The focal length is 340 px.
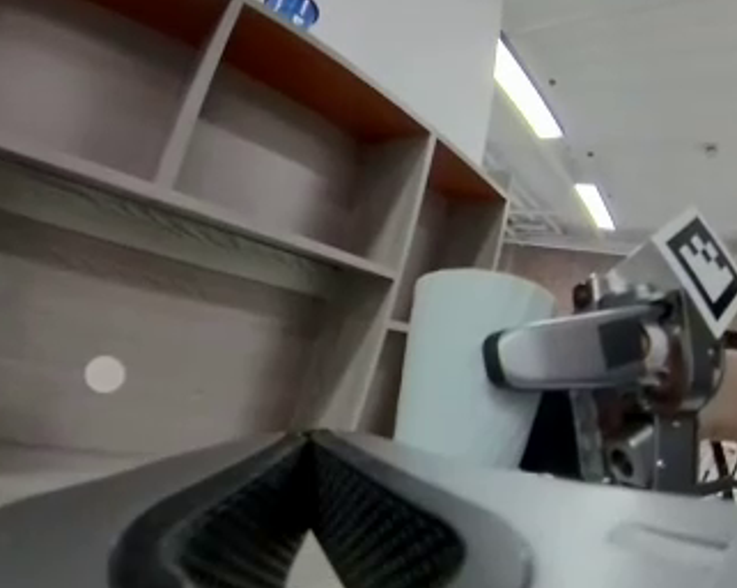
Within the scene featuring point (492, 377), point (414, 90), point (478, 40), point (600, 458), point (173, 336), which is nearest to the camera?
point (492, 377)

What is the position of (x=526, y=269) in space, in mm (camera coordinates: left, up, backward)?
(-2547, 363, -5490)

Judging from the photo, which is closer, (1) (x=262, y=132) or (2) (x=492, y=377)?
(2) (x=492, y=377)

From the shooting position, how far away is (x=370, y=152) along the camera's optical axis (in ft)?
1.783

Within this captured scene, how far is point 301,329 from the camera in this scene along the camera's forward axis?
0.533m

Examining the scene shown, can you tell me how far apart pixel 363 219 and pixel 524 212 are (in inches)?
195.46

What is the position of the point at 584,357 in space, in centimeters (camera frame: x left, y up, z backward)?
(-9.2, -2.7, -14.1)

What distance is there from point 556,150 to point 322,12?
325.7 cm

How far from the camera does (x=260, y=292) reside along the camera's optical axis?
0.469m

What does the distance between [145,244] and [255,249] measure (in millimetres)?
142

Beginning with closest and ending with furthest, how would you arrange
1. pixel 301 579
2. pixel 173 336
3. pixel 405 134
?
1. pixel 301 579
2. pixel 173 336
3. pixel 405 134

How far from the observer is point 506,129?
3.079 m

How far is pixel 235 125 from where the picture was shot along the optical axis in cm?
39.6

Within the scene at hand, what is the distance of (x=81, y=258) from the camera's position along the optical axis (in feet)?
0.991

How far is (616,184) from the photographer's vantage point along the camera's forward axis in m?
3.415

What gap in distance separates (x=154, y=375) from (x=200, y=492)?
0.410 m

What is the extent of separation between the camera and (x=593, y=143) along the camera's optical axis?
9.336 ft

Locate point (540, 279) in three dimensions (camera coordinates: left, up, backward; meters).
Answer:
(-2.701, 0.210, -5.331)

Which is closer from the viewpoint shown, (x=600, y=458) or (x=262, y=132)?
(x=600, y=458)

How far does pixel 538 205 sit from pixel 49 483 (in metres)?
5.317

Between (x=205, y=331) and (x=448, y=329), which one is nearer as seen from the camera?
(x=448, y=329)

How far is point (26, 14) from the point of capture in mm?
191

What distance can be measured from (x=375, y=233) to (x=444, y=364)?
14.41 inches
